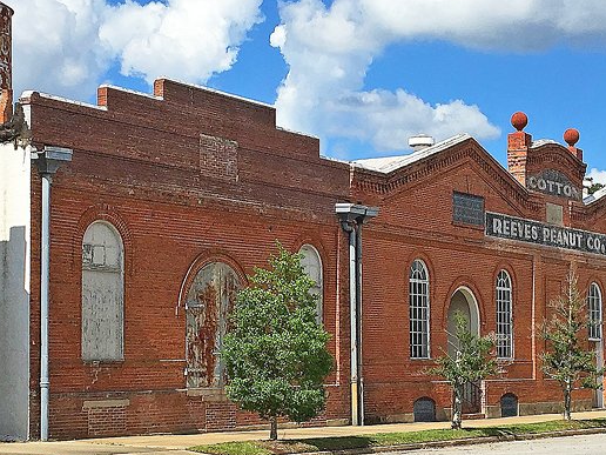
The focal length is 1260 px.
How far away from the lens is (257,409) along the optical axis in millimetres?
22946

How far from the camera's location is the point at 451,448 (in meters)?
25.5

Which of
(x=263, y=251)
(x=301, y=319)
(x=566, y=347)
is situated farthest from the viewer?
(x=566, y=347)

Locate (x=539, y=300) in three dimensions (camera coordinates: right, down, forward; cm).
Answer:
(731, 225, 3880)

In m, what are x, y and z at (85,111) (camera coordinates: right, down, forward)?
(-4.10, -2.19, 23.84)

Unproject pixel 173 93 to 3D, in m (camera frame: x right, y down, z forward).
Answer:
(-2.67, -2.76, 25.98)

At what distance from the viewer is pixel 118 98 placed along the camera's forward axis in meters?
24.7

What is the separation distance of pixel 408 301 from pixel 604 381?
12.8 meters

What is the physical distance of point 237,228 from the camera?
27.4m

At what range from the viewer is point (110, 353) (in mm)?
24477

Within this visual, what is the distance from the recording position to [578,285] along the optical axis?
135 feet

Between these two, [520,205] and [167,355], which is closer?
[167,355]

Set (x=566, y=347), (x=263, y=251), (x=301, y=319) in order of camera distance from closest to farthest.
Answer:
1. (x=301, y=319)
2. (x=263, y=251)
3. (x=566, y=347)

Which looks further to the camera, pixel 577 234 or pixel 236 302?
pixel 577 234

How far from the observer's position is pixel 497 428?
29503 mm

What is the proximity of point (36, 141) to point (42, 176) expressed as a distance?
25.3 inches

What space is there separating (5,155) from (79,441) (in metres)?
5.36

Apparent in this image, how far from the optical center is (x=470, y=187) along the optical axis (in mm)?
35786

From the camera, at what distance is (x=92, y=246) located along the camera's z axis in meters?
24.2

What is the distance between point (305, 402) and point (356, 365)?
7.75m

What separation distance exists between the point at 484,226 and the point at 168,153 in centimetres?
1334

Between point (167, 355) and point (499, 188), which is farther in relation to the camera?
point (499, 188)

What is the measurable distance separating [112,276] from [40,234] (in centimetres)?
216
